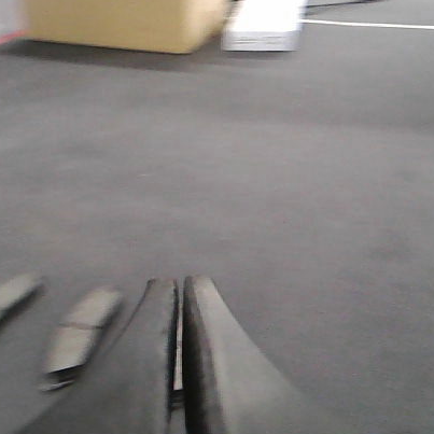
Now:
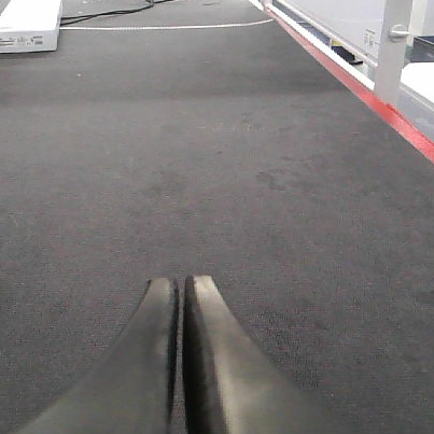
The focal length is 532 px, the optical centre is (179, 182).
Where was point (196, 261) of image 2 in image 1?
[410, 352]
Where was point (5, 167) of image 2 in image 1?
[234, 195]
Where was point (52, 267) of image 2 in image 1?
[268, 322]
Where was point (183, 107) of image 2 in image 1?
[419, 144]
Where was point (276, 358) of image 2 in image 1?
out of view
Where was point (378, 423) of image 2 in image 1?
out of view
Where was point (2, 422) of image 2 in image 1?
out of view
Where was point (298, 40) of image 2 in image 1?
out of view
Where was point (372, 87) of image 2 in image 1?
out of view
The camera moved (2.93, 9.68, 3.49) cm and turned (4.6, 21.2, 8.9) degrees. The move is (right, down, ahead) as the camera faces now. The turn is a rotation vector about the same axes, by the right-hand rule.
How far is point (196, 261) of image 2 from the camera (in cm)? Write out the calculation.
Match in image 1: (410, 352)
Lens distortion: small
Corrected for the turn = (410, 352) rotated by (-4.6, -21.2, -8.9) degrees = (228, 362)
Parallax in y = 362 - 261 = 101 px
Pixels from centre = 362 - 182 = 180 px
Depth = (focal length × move down - pixels from centre × move ahead) / parallax = (532 × 9.68 - 180 × 3.49) / 101 = (5149.76 - 628.2) / 101 = 4521.56 / 101 = 44.8 cm
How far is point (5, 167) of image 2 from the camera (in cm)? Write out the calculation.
Match in image 1: (234, 195)
Lens distortion: small
Corrected for the turn = (234, 195) rotated by (-4.6, -21.2, -8.9) degrees = (39, 246)
Parallax in y = 246 - 167 = 79 px
Pixels from centre = 246 - 182 = 64 px
Depth = (focal length × move down - pixels from centre × move ahead) / parallax = (532 × 9.68 - 64 × 3.49) / 79 = (5149.76 - 223.36) / 79 = 4926.4 / 79 = 62.4 cm
